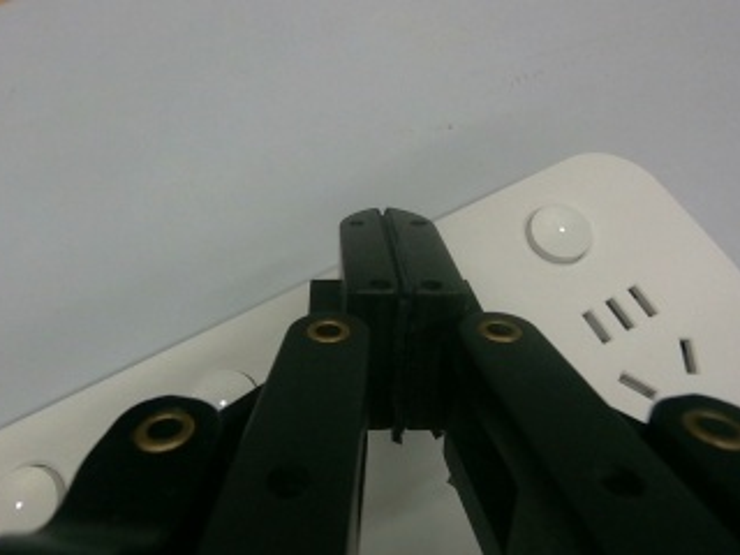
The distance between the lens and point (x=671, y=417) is 6.3 centimetres.
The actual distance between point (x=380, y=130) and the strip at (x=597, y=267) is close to 8.8 centimetres.
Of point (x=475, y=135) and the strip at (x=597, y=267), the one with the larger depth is point (x=475, y=135).
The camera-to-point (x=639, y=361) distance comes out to 11.0 centimetres.
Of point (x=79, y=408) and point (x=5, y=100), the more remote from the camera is point (x=5, y=100).
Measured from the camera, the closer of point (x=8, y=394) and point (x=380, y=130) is point (x=8, y=394).
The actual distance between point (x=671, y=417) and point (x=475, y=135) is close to 12.8 centimetres.
